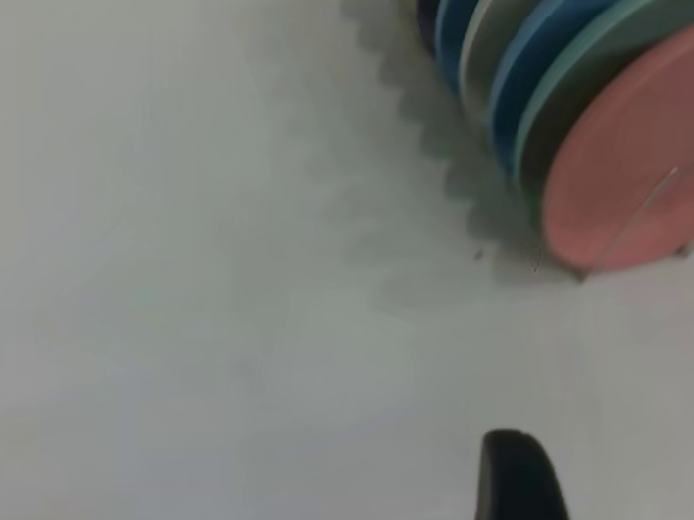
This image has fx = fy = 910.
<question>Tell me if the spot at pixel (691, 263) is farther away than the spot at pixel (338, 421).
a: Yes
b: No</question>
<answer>a</answer>
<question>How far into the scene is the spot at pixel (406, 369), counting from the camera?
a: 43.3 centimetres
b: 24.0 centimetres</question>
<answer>a</answer>
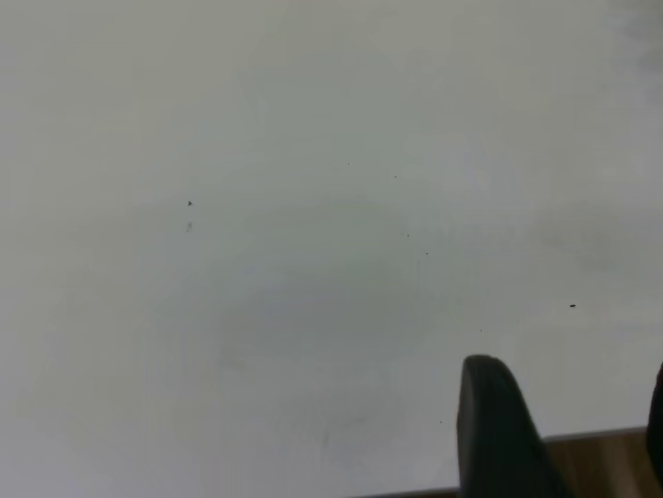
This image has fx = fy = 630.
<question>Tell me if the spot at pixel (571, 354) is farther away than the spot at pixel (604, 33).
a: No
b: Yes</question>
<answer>a</answer>
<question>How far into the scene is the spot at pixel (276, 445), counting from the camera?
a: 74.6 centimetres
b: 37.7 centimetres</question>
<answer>b</answer>
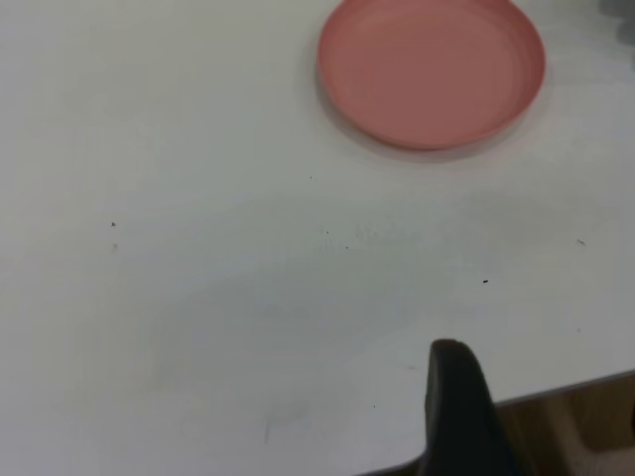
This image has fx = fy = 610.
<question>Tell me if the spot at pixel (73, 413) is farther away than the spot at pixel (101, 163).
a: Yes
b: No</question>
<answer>b</answer>
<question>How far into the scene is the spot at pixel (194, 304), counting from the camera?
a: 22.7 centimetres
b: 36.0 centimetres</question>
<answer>b</answer>
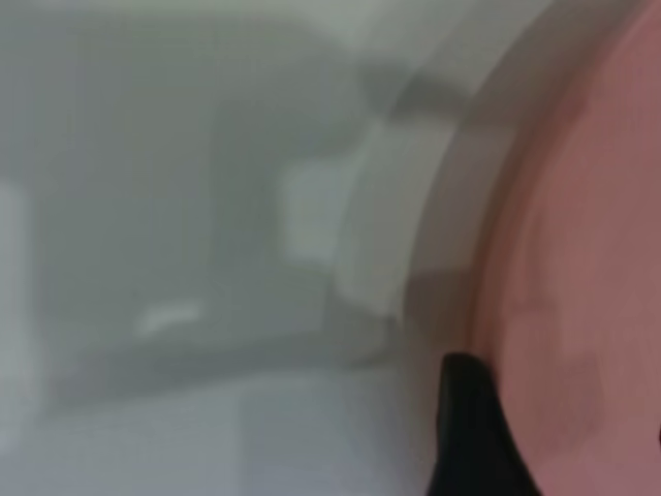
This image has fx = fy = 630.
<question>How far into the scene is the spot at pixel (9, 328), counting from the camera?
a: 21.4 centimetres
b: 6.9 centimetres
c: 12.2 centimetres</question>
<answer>c</answer>
